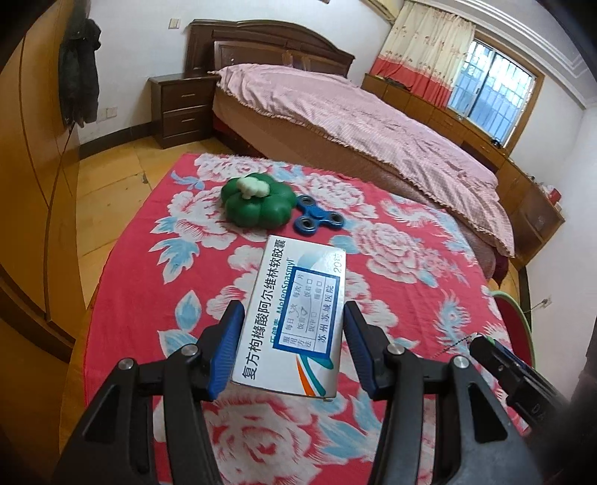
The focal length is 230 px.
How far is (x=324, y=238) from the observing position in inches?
11.06

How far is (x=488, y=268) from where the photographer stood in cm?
62.8

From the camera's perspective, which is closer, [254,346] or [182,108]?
[254,346]

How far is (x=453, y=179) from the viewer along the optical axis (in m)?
0.744

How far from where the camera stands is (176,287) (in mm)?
190

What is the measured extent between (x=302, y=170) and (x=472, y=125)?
3380 mm

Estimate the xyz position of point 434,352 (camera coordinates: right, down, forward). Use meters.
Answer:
(0.154, 0.118, 0.202)

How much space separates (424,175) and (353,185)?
0.549 meters

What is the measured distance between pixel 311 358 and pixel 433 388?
0.187 ft

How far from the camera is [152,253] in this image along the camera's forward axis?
205 millimetres

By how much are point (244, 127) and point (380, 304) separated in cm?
130.8

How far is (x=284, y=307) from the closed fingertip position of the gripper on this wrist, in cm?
1.9

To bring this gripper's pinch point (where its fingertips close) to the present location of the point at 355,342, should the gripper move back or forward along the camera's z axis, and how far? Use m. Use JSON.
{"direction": "back", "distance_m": 0.036}

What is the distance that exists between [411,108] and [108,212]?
3394mm

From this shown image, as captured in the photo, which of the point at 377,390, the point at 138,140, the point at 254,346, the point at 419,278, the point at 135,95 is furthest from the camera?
the point at 138,140

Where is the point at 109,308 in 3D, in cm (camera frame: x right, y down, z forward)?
(-17.1, 5.6, 15.3)

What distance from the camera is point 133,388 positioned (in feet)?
0.167

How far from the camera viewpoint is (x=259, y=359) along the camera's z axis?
96 millimetres

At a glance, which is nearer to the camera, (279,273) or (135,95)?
(279,273)

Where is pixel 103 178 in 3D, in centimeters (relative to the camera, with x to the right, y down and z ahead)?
(-120.2, -42.7, 101.3)

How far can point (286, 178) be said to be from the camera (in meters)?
0.352

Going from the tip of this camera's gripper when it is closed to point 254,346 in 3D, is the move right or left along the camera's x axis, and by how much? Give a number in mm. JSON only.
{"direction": "left", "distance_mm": 19}

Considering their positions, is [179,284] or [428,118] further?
[428,118]

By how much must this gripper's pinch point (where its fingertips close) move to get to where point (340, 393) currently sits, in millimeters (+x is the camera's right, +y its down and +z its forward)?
(38, 88, 31)

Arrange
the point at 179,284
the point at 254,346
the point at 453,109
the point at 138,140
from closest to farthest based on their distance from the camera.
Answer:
the point at 254,346, the point at 179,284, the point at 138,140, the point at 453,109

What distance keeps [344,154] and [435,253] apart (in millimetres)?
662

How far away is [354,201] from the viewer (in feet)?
1.167
